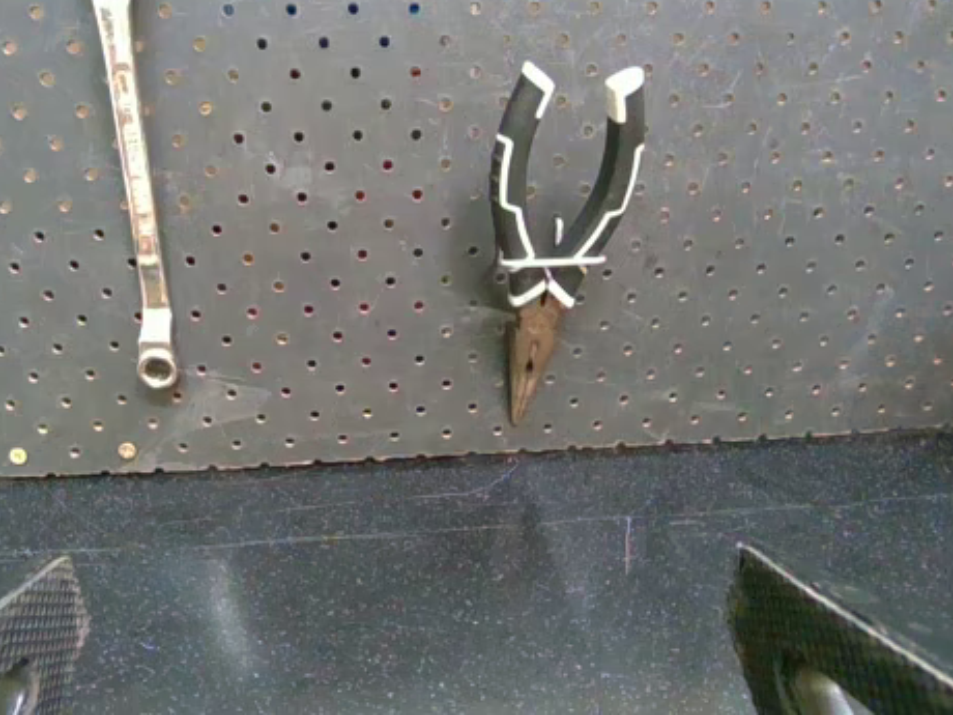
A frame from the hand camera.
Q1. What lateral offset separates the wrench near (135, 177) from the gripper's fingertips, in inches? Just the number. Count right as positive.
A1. -4.8

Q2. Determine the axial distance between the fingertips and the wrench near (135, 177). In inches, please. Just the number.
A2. 8.2

